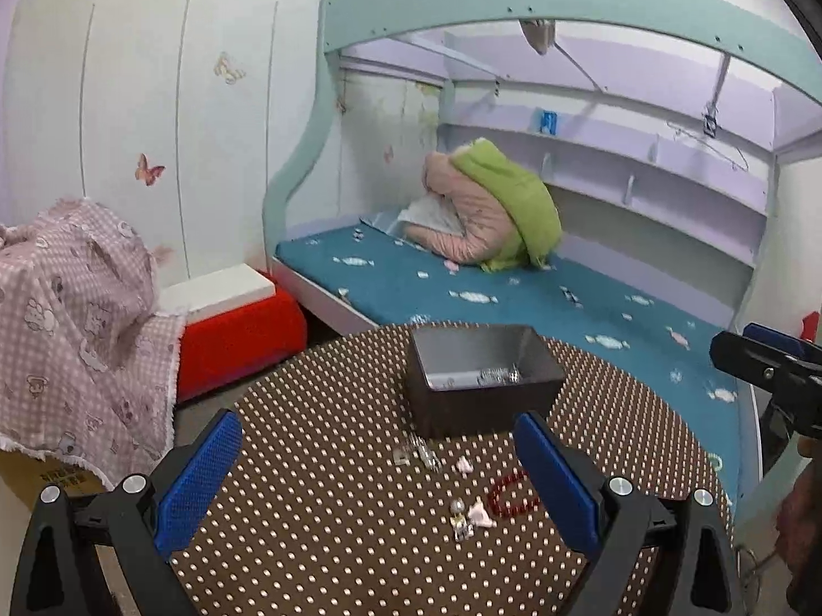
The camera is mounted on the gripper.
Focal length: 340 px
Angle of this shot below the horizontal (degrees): 29
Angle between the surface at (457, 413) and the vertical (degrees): 0
